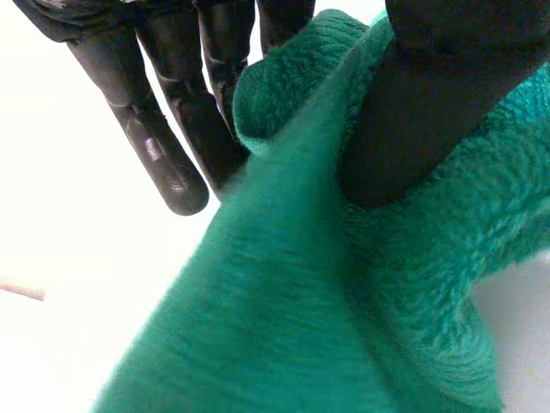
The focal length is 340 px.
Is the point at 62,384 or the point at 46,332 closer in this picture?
the point at 62,384

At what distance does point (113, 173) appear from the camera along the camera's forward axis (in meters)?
0.57

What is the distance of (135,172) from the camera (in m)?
0.59

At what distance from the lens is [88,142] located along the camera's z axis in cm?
54.3

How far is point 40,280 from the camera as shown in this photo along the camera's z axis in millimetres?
576

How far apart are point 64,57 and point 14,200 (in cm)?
23.2

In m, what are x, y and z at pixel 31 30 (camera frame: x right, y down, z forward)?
(-0.341, -0.250, 0.467)

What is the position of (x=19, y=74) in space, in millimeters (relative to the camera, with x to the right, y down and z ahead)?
(-364, -192, 475)

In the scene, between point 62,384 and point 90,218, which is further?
point 90,218

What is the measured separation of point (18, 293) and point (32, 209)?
5.91 inches

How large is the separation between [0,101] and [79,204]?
0.18m

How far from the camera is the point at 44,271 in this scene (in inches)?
22.59

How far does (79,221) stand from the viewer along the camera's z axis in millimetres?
575

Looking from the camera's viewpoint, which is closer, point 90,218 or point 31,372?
point 31,372

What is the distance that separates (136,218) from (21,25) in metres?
0.30

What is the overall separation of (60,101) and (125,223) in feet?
0.68

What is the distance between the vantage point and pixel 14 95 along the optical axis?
1.573 ft

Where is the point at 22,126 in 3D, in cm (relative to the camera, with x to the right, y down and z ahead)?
(-37.5, -12.4, 49.5)

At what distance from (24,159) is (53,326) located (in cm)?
26.0

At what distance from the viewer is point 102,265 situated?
49.8 cm

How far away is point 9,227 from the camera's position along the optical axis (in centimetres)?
52.9
